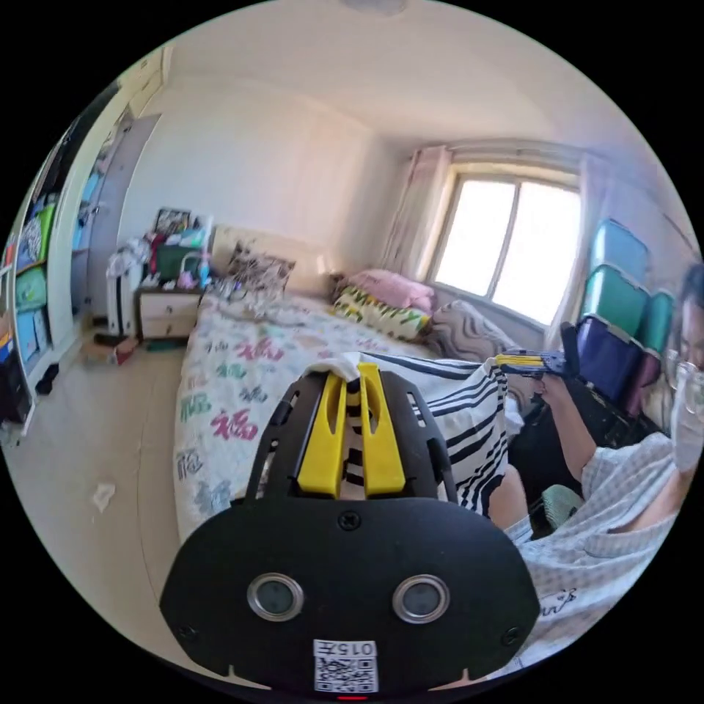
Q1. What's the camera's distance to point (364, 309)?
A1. It's 2.01 meters away.

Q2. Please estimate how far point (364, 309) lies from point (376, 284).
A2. They're about 0.34 meters apart.

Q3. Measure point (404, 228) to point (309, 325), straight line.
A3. Around 1.96 meters, point to point.

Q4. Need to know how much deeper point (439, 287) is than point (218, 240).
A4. 0.54 meters farther.

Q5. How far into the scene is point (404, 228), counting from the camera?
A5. I'd estimate 2.33 meters.

